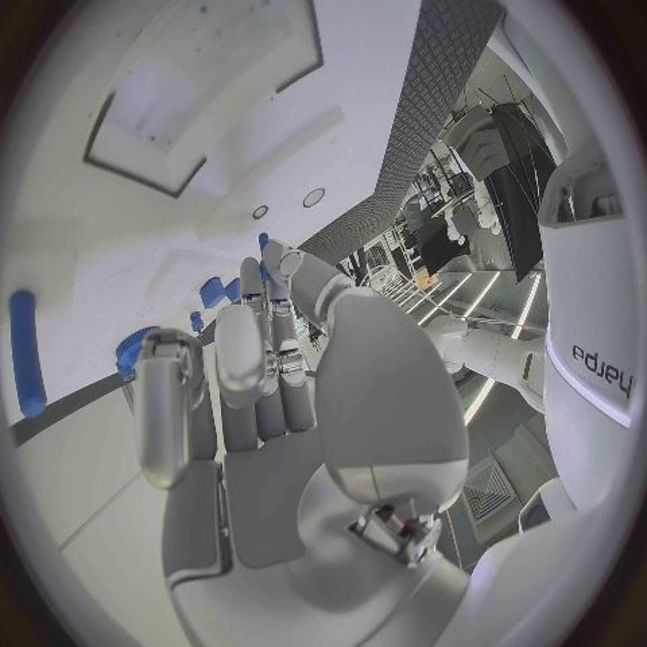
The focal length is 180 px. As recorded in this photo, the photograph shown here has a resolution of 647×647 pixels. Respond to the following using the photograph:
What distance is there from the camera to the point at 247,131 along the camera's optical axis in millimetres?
61

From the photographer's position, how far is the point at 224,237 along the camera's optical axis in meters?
0.123

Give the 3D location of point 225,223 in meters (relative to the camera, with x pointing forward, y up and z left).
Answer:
(0.110, 0.056, 0.064)

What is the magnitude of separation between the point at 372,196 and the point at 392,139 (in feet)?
0.365

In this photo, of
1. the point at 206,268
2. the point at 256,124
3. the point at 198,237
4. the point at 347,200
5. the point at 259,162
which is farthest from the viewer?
the point at 347,200

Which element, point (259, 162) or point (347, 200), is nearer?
point (259, 162)

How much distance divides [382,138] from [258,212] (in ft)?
0.392

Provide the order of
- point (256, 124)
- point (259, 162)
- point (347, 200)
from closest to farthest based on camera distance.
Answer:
point (256, 124), point (259, 162), point (347, 200)

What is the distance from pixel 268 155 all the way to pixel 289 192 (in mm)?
41

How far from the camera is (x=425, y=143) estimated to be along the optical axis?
15.7 cm

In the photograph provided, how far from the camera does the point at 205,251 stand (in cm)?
12.2

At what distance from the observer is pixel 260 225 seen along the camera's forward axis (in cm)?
14.0

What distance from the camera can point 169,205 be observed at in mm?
69

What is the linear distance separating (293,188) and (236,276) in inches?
4.41

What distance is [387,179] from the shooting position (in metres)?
0.213

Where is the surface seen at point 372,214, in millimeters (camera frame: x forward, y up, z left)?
(335, 175, -113)

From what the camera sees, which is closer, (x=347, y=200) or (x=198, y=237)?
(x=198, y=237)

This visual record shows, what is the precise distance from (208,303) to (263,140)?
13.3 cm

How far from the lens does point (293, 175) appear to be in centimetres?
10.8

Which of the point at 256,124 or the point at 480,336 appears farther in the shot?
the point at 480,336

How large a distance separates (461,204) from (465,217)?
0.520 ft

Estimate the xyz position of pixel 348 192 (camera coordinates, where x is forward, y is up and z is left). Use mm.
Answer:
(182, 117, -35)

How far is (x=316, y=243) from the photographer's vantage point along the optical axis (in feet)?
0.975
